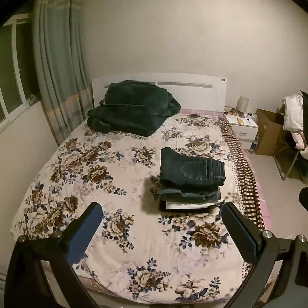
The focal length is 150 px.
Prompt: What is the depth value of the dark green blanket near (134, 110)?
[1] 2.42 m [2] 1.34 m
Response: [2] 1.34 m

Prompt: Range to pixel (215, 215)?
[1] 0.47 m [2] 0.68 m
Response: [2] 0.68 m

Prompt: Distance from the white headboard near (195, 87) to pixel (188, 79)?
[1] 0.07 m [2] 0.14 m
Response: [2] 0.14 m

Prompt: How far away does the white headboard near (195, 87) sit from the point where this was shot?
[1] 1.05 m [2] 1.60 m
Response: [2] 1.60 m

